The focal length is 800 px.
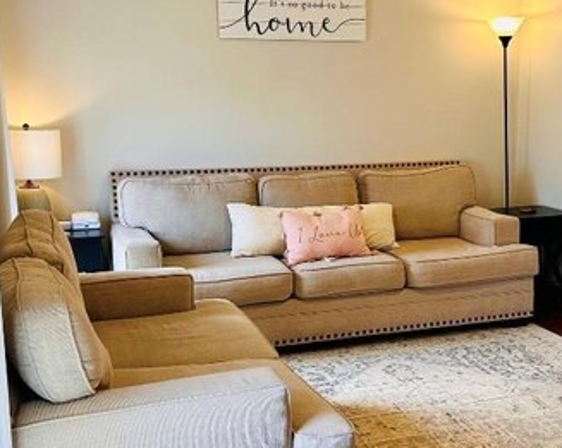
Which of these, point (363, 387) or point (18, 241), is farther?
point (363, 387)

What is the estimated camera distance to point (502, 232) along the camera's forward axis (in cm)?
458

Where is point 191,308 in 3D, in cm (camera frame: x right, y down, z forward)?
(-38, 36, 351)

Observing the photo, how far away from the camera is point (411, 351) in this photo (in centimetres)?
425

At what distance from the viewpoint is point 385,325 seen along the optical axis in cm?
436

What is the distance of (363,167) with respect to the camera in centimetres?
510

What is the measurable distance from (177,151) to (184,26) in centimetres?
73

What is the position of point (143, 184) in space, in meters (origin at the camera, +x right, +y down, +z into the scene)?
(-0.76, -0.22, 4.58)

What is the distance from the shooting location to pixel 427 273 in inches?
169

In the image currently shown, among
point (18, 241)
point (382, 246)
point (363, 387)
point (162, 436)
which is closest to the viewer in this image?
point (162, 436)

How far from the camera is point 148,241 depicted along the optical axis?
4122 millimetres

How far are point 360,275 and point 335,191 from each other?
757 mm

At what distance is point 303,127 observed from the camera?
4998mm

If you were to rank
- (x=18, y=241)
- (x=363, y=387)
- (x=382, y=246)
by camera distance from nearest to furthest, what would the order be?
(x=18, y=241), (x=363, y=387), (x=382, y=246)

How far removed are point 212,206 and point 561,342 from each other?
2.10 m

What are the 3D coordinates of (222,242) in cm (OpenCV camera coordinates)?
(-33, 11, 461)

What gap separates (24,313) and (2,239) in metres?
0.83

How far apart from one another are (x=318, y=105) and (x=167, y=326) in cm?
224

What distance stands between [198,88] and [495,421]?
2593 millimetres

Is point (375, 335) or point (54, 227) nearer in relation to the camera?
point (54, 227)

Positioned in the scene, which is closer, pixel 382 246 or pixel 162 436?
pixel 162 436

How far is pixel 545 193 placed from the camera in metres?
5.22

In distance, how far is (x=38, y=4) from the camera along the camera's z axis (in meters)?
4.47
